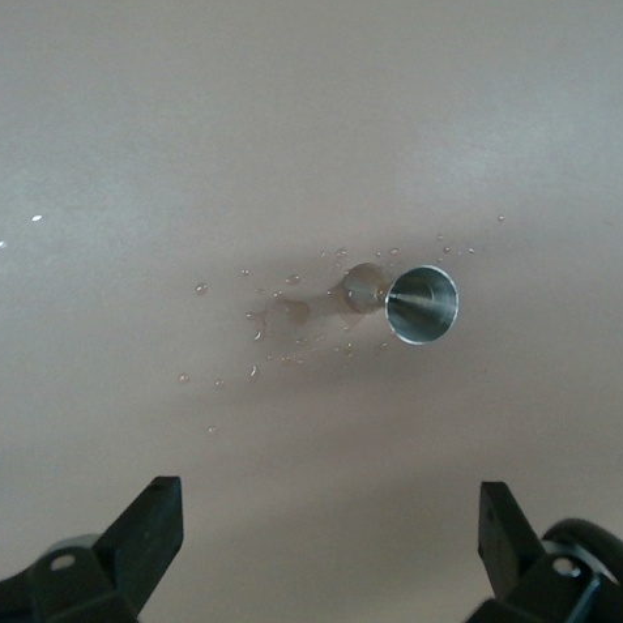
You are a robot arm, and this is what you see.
how far to strafe and how far to raise or lower to aim at the small shiny steel hourglass-shaped jigger
(Unit: meters)
right 0.044 m, then up 0.057 m
How far away along the pointing direction is the small shiny steel hourglass-shaped jigger from the gripper fingertips? (Unit: meters)
0.153 m
